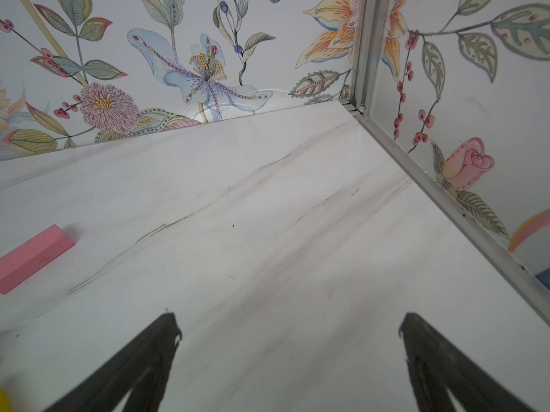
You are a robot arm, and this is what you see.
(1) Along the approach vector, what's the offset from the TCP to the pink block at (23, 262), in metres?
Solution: 0.101 m
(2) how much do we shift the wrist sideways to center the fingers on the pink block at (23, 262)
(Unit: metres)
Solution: left: 0.245 m
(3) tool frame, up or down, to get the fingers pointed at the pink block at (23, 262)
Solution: down
